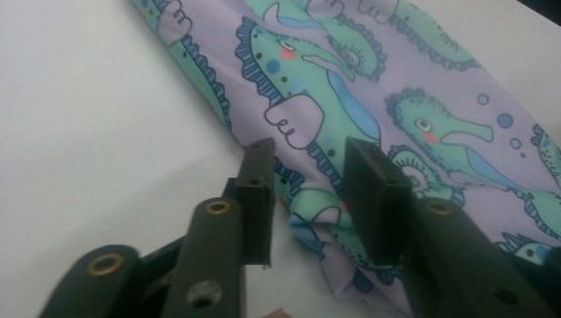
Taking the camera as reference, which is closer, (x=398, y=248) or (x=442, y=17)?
(x=398, y=248)

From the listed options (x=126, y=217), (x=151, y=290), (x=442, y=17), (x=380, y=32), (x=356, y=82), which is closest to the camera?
(x=151, y=290)

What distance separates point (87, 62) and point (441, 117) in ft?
0.64

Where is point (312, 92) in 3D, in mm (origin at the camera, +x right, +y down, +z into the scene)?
(14, -29, 124)

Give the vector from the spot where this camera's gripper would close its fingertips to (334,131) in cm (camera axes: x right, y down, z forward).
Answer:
(1.1, -1.3, 0.0)

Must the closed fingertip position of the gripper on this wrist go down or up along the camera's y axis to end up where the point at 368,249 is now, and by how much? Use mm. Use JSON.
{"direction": "down", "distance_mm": 23}

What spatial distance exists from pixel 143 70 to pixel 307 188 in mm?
112

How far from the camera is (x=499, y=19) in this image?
0.969 feet

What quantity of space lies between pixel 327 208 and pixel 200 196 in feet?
0.18

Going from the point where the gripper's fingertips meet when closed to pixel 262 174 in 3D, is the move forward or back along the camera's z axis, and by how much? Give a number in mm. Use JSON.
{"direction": "back", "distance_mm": 34}

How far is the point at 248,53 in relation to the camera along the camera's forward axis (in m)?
0.13

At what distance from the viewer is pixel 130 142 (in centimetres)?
12.7

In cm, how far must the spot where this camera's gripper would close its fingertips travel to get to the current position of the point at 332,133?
1.6

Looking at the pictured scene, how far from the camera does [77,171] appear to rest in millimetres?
115

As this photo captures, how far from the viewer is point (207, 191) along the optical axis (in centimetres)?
12.3

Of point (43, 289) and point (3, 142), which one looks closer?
point (43, 289)

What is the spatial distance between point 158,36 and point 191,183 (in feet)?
0.30

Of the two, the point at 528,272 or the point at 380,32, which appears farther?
the point at 380,32

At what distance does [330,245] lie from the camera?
0.311 feet

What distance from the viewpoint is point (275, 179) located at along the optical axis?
0.338 ft

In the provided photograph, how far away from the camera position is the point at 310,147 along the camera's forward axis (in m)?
0.11

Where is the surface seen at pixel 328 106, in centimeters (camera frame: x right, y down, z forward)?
(2.0, -2.2, 12.2)

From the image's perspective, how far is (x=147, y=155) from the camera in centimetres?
12.6

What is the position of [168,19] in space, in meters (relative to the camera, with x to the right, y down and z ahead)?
(-0.058, -0.072, 0.148)

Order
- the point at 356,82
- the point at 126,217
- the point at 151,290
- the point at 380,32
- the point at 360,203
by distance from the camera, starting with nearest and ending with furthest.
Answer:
the point at 151,290 < the point at 360,203 < the point at 126,217 < the point at 356,82 < the point at 380,32

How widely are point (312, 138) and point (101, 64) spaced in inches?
4.61

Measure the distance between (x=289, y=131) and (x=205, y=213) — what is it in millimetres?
58
